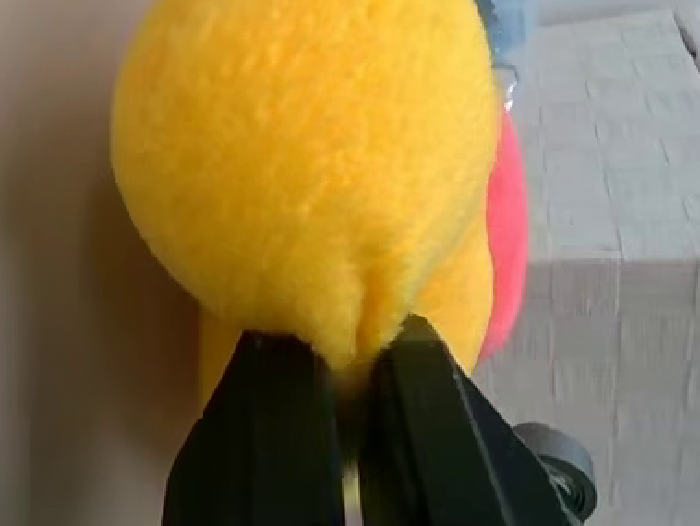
range to pixel x=575, y=67:
51.1 centimetres
depth at pixel x=200, y=122:
7.1 centimetres
pixel x=667, y=386 depth from viewpoint:
38.6 centimetres
